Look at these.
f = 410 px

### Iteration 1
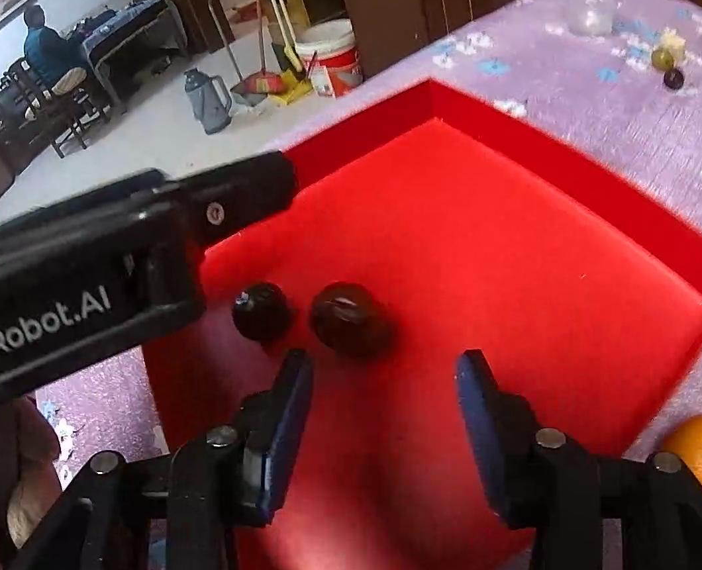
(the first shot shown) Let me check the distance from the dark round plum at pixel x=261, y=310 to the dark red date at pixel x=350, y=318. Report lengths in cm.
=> Approx. 4.7 cm.

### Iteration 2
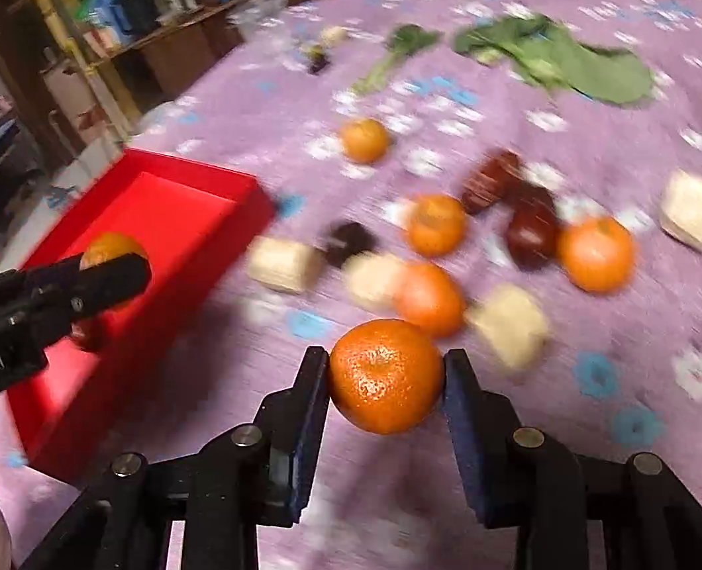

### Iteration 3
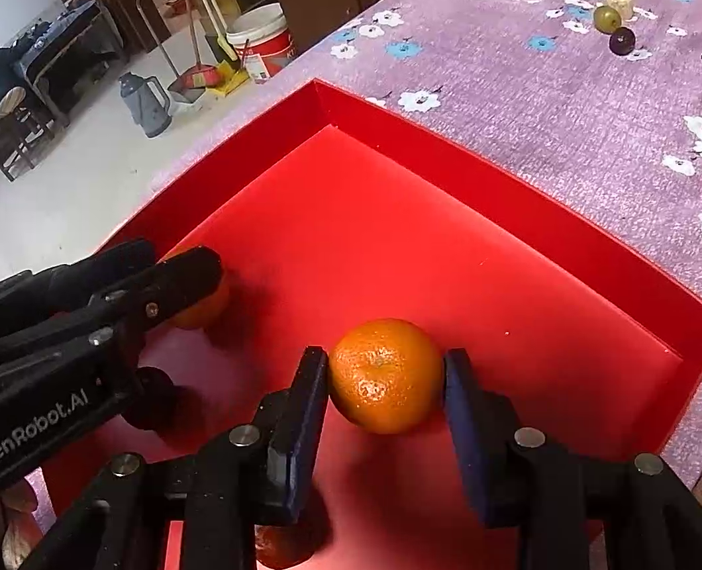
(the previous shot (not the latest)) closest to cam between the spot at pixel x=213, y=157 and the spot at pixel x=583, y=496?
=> The spot at pixel x=583, y=496.
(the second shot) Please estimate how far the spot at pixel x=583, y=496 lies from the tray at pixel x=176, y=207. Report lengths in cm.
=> Approx. 34.1 cm.
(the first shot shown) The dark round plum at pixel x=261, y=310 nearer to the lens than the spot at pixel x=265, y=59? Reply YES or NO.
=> YES.
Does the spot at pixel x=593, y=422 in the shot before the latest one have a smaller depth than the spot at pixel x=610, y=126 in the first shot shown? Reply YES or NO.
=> YES.
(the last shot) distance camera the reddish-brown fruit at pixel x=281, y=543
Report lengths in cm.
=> Approx. 11.2 cm.
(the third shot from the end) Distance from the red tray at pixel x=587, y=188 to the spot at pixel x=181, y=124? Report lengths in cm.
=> Approx. 253.2 cm.
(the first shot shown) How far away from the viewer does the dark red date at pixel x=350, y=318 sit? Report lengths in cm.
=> Approx. 16.3 cm.
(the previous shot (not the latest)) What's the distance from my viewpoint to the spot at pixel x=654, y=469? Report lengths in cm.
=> Approx. 5.7 cm.
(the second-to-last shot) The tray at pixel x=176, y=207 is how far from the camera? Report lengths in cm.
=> Approx. 32.1 cm.
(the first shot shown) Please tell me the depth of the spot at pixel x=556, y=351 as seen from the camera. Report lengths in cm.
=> Approx. 15.7 cm.
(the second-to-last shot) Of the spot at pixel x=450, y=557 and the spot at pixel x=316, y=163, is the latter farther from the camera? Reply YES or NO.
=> YES.
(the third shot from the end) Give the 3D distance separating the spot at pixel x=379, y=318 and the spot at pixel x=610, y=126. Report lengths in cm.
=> Approx. 21.8 cm.
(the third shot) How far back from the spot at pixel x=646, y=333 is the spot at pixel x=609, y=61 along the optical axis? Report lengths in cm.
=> Approx. 8.2 cm.
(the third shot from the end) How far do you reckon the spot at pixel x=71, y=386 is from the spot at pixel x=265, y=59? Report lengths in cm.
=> Approx. 241.8 cm.
